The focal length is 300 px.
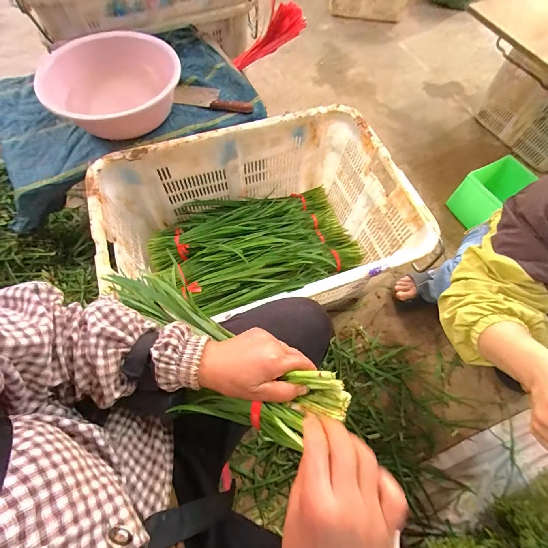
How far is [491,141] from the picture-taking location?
1.224 meters

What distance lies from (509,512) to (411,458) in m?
0.211

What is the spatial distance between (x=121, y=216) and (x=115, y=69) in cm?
44.6

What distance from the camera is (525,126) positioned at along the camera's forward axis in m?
1.121

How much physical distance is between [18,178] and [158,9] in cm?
64.6

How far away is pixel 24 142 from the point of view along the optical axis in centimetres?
74.5

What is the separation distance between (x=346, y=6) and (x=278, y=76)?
691mm

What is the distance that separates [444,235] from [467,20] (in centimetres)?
143.9

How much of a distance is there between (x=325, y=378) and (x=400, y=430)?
0.622 meters

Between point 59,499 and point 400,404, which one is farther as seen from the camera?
point 400,404

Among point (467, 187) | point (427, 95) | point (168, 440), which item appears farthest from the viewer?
point (427, 95)

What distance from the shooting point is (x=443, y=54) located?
150.3 centimetres

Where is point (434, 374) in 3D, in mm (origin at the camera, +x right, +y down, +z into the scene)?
(454, 285, 841)

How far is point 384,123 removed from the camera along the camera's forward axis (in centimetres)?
127.1

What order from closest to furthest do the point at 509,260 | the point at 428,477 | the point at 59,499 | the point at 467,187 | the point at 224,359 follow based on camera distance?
the point at 59,499 → the point at 224,359 → the point at 509,260 → the point at 428,477 → the point at 467,187

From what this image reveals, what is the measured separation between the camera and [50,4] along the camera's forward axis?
708 mm

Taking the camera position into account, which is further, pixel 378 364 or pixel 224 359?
pixel 378 364

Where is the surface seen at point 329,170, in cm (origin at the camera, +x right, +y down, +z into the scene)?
(17.8, -32.9, 94.5)

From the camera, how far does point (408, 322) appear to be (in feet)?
2.992

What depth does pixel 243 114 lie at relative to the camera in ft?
2.727

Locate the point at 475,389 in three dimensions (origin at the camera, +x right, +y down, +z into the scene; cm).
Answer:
(56.4, 32.3, 82.9)

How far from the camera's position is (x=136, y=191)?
0.765 metres

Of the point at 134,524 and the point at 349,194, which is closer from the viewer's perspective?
the point at 134,524
